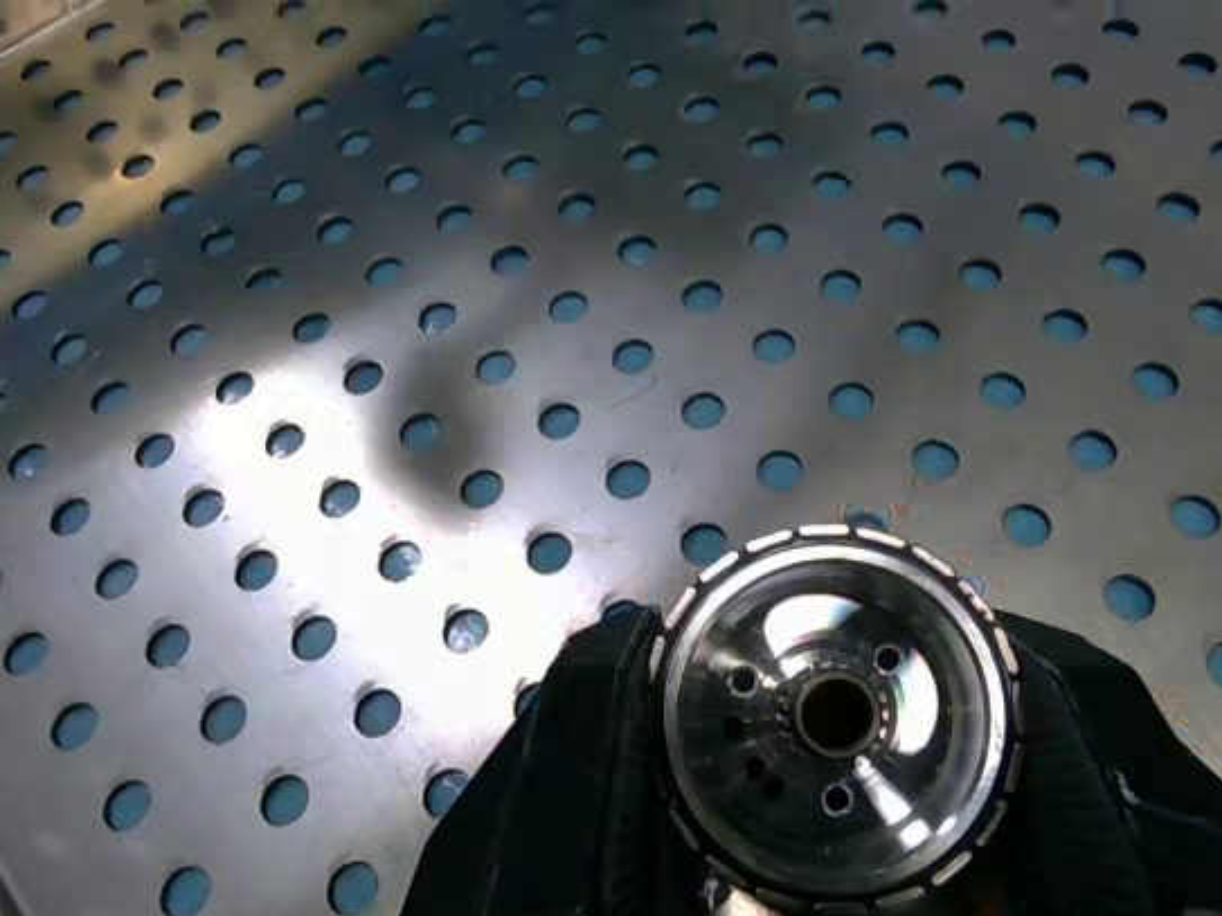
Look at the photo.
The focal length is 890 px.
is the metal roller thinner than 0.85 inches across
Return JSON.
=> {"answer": false}
